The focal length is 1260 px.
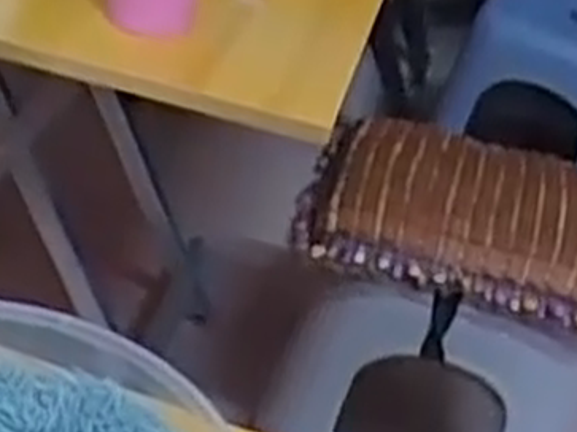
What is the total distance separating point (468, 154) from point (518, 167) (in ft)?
0.180

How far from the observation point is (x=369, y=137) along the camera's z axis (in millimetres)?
1284

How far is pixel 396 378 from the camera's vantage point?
46.14 inches

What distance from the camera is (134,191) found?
4.980 ft

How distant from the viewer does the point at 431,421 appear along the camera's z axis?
3.939 ft

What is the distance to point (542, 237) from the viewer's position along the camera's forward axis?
1.190m

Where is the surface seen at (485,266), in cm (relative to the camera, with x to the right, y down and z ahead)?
(17.3, 4.5, 114.0)

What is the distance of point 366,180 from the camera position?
120.9 cm

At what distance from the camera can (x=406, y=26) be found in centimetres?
248.5

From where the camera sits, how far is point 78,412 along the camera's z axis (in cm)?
57.0

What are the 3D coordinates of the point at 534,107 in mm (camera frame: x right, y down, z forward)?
(335, -147, 1792)

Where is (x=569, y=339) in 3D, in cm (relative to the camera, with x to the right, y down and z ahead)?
(25.3, 11.2, 116.6)

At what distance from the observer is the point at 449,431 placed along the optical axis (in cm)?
120.4

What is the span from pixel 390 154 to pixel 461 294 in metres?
0.180

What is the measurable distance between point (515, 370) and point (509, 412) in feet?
0.165

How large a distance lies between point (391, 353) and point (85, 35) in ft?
1.290
